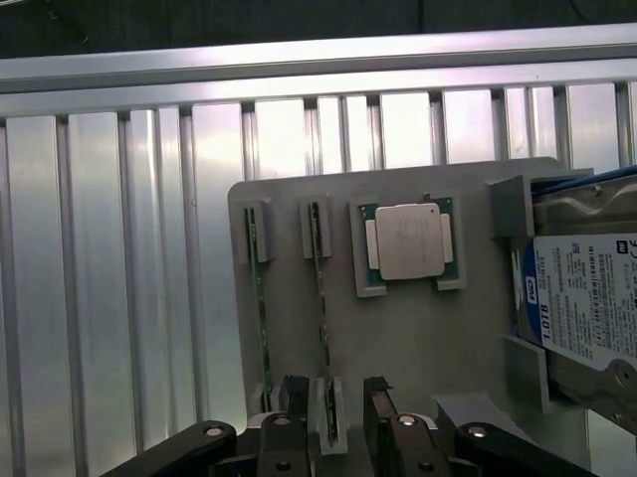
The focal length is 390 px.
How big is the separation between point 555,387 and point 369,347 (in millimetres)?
99

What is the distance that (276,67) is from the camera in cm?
24.9

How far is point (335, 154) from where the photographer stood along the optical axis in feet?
0.816

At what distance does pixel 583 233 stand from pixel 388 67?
15.5 cm

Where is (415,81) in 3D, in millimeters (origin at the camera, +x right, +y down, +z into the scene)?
(62, -103, 249)

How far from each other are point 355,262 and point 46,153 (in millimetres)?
208

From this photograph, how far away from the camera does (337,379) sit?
22.9 cm

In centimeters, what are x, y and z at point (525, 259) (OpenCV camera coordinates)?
(11.5, 0.9, 21.7)

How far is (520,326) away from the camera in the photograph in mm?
229

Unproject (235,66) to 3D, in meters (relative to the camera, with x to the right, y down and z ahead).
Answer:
(-0.053, -0.113, 0.249)

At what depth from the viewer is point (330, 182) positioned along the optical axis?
0.241 m

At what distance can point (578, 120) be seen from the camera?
0.815ft

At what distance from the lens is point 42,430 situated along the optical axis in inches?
9.70

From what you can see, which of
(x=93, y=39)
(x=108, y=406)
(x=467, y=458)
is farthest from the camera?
(x=93, y=39)

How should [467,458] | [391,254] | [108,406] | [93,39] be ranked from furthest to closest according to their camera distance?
[93,39] → [108,406] → [391,254] → [467,458]

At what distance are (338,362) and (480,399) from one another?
87mm

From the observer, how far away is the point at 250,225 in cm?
21.5

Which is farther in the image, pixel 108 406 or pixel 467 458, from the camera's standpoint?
pixel 108 406

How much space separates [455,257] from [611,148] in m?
0.130

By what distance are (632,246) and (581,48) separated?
17.4 centimetres

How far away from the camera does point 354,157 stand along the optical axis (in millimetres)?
248

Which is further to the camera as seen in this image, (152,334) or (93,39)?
(93,39)

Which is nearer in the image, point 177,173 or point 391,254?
point 391,254
